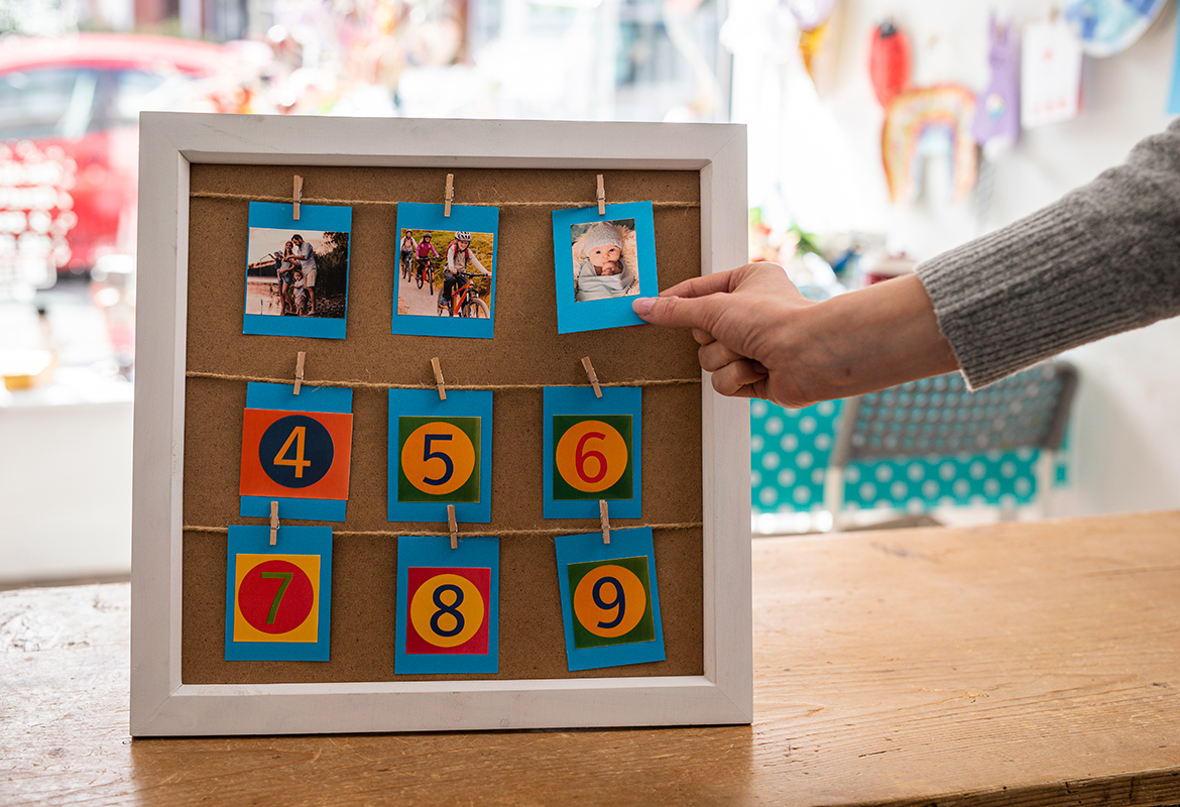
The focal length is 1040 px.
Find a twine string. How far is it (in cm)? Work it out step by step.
Position in the image: (474, 533)
Endpoints: (181, 529), (701, 526)
Span in the image = sqrt((701 - 181)^2 + (529 - 526)^2) = 520 px
True span ≈ 31.9 cm
Depth = focal length * true span / span in the image = 1040 * 31.9 / 520 = 63.8 cm
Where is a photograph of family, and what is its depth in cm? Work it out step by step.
Position in the image: (297, 272)
Endpoints: (247, 270), (347, 275)
Span in the image = sqrt((347 - 247)^2 + (275 - 270)^2) = 100 px
True span ≈ 6.0 cm
Depth = focal length * true span / span in the image = 1040 * 6.0 / 100 = 62.4 cm
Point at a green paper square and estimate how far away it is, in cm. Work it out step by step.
Position in the image: (610, 597)
Endpoints: (604, 646), (618, 558)
Span in the image = sqrt((618 - 604)^2 + (646 - 558)^2) = 89 px
True span ≈ 5.4 cm
Depth = focal length * true span / span in the image = 1040 * 5.4 / 89 = 63.1 cm
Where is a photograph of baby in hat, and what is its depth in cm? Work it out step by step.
Position in the image: (602, 264)
Endpoints: (583, 329), (621, 203)
Span in the image = sqrt((621 - 583)^2 + (329 - 203)^2) = 132 px
True span ≈ 8.0 cm
Depth = focal length * true span / span in the image = 1040 * 8.0 / 132 = 63.0 cm
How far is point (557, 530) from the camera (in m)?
0.629
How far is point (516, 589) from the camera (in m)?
0.628
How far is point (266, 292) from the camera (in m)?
0.616
